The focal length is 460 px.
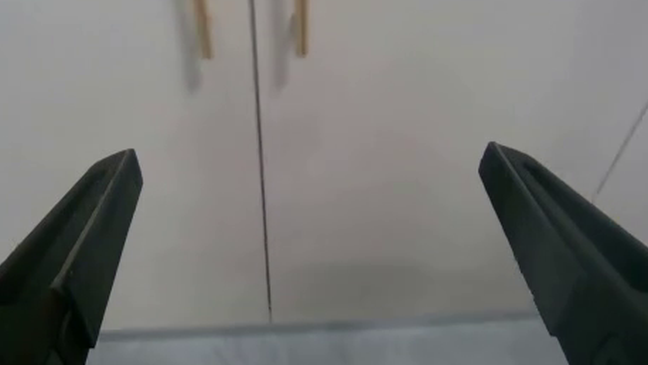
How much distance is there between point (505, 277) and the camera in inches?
28.76

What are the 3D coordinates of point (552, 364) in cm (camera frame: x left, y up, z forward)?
(-39.4, -31.6, 82.2)

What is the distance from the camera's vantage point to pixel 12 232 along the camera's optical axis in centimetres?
51.0

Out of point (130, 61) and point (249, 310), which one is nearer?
point (130, 61)

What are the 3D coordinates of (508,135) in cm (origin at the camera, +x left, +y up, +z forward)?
(-20.2, 5.2, 52.3)

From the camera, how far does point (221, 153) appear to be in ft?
1.576

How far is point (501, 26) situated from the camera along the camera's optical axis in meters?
0.430

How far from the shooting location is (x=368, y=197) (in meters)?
0.559

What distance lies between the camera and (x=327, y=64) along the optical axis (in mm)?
429

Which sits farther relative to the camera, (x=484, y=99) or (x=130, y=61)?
(x=484, y=99)

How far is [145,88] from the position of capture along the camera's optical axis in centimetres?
41.4

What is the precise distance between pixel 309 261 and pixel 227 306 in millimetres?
157

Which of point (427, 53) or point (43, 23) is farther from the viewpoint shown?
point (427, 53)

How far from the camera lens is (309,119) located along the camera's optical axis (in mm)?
468

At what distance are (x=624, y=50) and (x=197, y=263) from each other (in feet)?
1.765

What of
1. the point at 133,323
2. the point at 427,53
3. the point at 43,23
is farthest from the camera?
the point at 133,323

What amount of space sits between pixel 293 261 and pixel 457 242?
0.228 meters

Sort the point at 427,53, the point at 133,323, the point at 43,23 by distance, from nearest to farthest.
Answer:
1. the point at 43,23
2. the point at 427,53
3. the point at 133,323

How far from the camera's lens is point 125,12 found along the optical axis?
14.32 inches

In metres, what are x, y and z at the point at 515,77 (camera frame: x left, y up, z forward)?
(-0.189, 0.105, 0.471)

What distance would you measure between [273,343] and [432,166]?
0.472 metres

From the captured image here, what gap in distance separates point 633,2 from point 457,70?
160 millimetres

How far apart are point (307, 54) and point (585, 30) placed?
262 millimetres
